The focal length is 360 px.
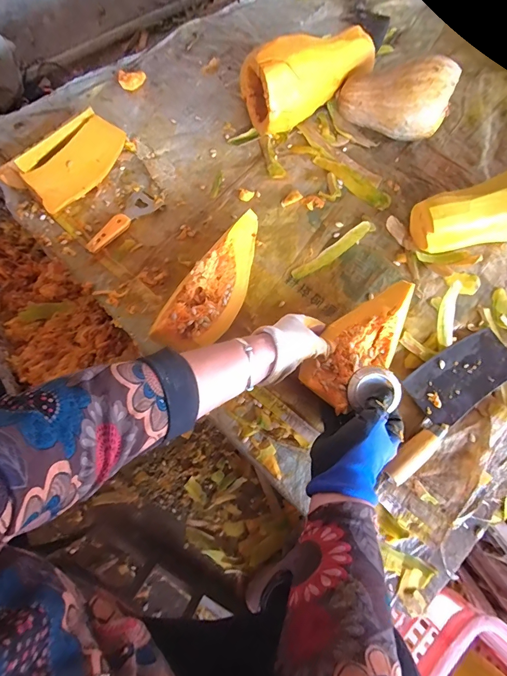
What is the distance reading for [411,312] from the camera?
545 millimetres

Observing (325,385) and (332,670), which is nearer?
(332,670)

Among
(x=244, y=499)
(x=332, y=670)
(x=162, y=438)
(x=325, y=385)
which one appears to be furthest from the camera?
(x=244, y=499)

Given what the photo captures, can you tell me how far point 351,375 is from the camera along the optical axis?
455 mm

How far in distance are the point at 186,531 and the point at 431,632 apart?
1.488 feet

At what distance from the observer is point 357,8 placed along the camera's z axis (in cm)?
74.7

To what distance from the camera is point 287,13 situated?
77.3 centimetres

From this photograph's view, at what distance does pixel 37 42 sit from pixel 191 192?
43.35 inches

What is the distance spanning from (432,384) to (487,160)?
0.45 m

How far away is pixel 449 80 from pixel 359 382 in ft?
1.64

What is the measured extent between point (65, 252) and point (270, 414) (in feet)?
1.39

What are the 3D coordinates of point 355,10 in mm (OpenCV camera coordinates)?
(215, -686, 749)

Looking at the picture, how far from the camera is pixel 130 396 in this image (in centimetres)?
30.4

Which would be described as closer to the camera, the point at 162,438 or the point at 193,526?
the point at 162,438

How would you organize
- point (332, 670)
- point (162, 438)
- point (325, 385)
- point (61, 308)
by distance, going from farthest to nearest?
1. point (61, 308)
2. point (325, 385)
3. point (162, 438)
4. point (332, 670)

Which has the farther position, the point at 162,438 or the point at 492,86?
the point at 492,86

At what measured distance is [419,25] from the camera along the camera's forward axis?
0.75 m

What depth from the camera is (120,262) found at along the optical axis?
57.5 centimetres

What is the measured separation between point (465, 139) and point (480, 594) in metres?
0.83

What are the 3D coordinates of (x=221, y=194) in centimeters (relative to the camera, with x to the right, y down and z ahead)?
(-5.5, -24.7, 61.7)

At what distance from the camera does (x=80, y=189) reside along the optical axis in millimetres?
591

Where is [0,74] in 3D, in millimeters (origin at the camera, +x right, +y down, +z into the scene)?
(-703, -730, 992)

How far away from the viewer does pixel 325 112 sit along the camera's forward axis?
0.68 m
